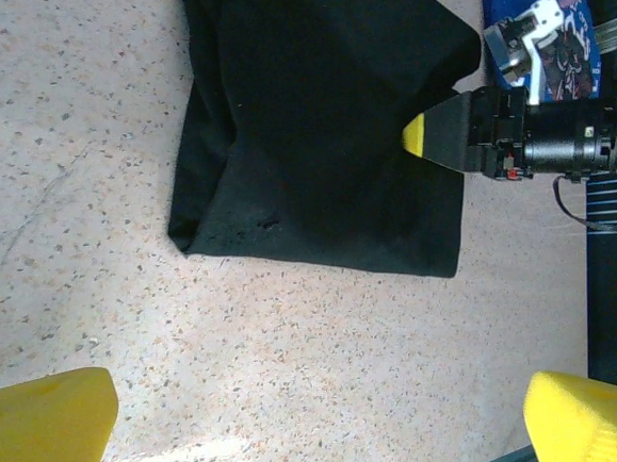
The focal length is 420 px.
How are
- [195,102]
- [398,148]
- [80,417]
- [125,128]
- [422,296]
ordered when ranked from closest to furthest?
[80,417] → [125,128] → [195,102] → [398,148] → [422,296]

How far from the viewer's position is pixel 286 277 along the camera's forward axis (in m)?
0.296

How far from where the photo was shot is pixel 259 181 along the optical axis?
10.51 inches

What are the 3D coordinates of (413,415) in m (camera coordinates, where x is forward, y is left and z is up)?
(0.379, -0.098, -0.172)

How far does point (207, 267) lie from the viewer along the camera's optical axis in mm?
258

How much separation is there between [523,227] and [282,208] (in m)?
0.413

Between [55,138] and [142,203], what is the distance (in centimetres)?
5.3

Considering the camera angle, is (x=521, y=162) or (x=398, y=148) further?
(x=398, y=148)

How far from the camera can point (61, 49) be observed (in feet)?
0.705

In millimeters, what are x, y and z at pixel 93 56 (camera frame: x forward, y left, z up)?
(225, 116, 94)

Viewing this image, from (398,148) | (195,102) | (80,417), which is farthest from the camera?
(398,148)

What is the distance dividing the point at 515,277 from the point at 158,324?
18.03 inches

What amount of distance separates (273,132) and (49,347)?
17.9 centimetres

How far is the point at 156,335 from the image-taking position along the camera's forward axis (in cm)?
23.5

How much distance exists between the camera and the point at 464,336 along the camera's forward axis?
1.449 ft

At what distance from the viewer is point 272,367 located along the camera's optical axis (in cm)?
28.3

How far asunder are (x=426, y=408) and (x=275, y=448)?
0.177m

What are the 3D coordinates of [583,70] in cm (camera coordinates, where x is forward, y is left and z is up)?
(57.0, -38.2, 22.3)

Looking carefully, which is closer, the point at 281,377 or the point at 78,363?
the point at 78,363

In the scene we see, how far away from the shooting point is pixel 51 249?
20.6cm

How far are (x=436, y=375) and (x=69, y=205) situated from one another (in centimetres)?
35.1

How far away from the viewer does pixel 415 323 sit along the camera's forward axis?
1.271 ft

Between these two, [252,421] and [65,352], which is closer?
[65,352]
